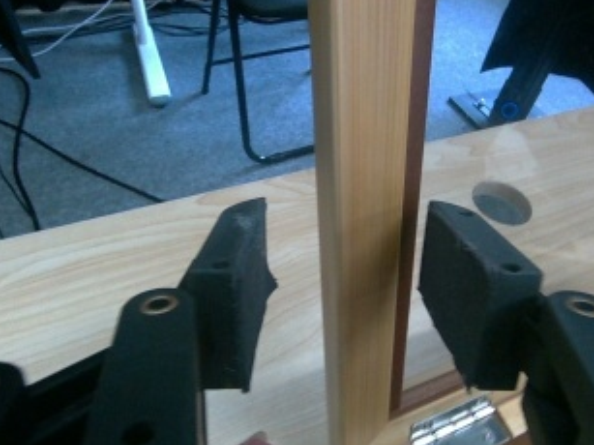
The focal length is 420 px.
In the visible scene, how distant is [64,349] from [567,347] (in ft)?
0.850

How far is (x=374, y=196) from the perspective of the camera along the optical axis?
10.1cm

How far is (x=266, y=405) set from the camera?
232mm

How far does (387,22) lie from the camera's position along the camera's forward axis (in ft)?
0.281

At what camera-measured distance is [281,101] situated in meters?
1.390

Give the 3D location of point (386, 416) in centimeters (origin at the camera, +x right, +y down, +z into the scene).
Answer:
(3.1, 6.7, 14.4)

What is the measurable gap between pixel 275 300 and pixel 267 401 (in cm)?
6.3

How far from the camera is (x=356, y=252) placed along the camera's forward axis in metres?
0.107

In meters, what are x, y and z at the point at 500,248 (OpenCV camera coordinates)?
(0.041, 0.005, 0.084)

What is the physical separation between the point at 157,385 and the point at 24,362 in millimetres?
235

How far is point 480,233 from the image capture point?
0.090 m

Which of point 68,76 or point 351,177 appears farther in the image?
point 68,76

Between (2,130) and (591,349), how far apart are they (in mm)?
1498

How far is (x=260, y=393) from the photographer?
0.236m

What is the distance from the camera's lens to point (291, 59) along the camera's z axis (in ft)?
5.107

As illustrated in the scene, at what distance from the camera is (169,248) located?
0.964ft

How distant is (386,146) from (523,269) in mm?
39

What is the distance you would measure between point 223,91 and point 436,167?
1.173 meters

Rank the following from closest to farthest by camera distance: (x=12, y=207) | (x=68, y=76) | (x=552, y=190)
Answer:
1. (x=552, y=190)
2. (x=12, y=207)
3. (x=68, y=76)

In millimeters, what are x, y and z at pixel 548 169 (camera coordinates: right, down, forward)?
(230, -49, 375)

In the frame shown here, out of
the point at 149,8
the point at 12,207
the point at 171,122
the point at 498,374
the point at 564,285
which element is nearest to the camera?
the point at 498,374

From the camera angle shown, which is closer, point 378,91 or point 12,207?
point 378,91
